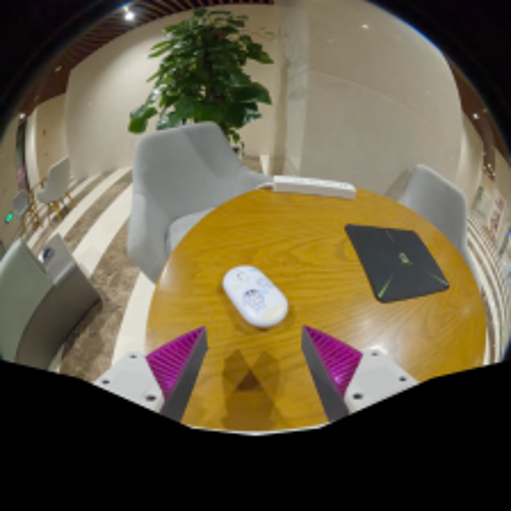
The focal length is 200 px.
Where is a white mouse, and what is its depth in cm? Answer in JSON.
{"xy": [258, 302], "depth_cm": 23.6}
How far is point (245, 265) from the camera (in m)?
0.312
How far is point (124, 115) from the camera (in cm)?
229.4
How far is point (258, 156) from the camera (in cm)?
314.4
